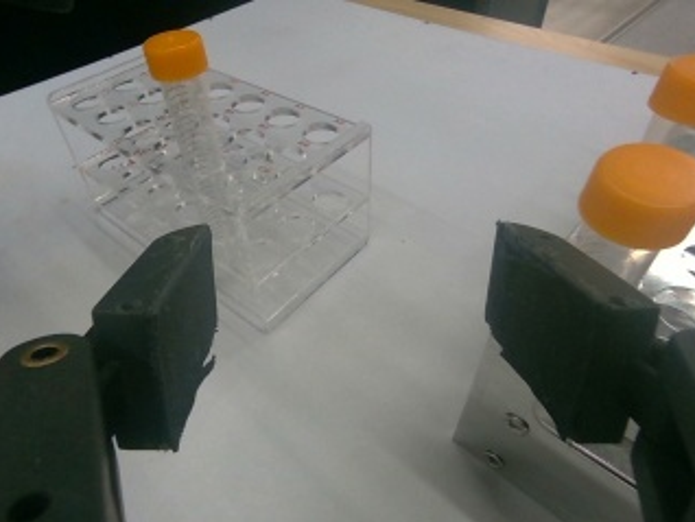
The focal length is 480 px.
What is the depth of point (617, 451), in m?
0.12
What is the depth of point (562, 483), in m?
0.15
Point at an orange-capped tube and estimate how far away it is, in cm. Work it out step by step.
Location: (648, 191)
Edges: (592, 173), (685, 235)
Size in the image = sqrt((685 - 592)^2 + (235 - 173)^2) = 112 px
Physical size: about 2.0 cm
Distance = focal length * physical size / size in the image = 480 * 2.0 / 112 = 8.6 cm
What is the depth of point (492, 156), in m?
0.32
